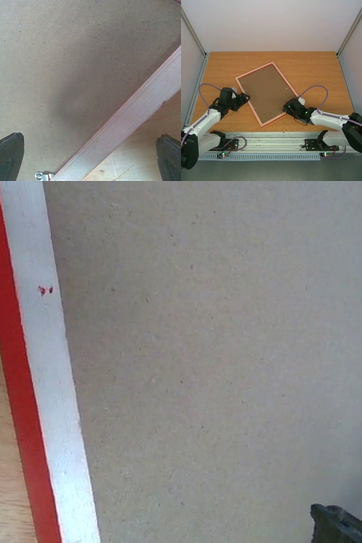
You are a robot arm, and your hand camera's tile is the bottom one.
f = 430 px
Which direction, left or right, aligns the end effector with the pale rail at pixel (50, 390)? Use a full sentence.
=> The lateral correction needed for the pale rail at pixel (50, 390) is to the left.
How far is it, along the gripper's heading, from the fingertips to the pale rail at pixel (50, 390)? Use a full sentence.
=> Ignoring sideways offset, the pale rail at pixel (50, 390) is ahead of the fingertips along the gripper's axis by 5.9 cm.
